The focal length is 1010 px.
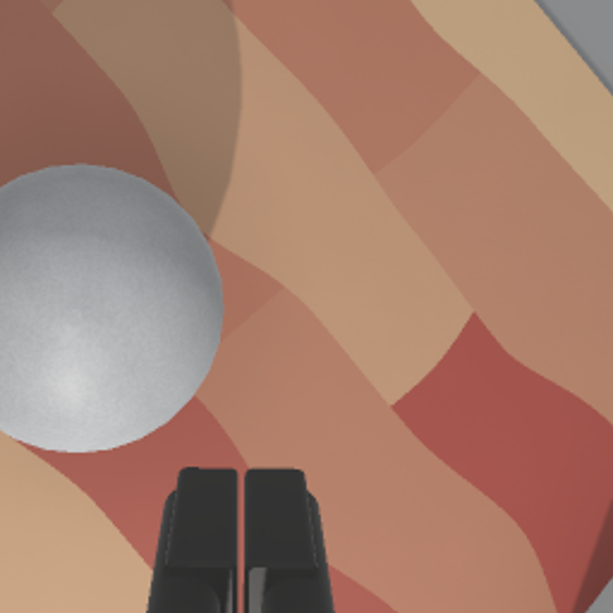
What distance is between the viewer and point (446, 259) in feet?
0.932

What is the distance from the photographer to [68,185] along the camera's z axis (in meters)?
0.214

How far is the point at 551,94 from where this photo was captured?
0.287 meters

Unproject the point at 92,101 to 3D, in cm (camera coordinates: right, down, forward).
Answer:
(-5.7, -5.5, 26.4)

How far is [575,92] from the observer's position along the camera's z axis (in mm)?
288

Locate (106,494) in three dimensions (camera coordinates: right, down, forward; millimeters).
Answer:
(-54, 50, 271)

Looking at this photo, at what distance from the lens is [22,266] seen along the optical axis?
0.664ft

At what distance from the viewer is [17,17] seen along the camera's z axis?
259mm

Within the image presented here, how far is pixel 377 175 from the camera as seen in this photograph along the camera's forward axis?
279 millimetres

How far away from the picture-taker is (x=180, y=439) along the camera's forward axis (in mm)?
274
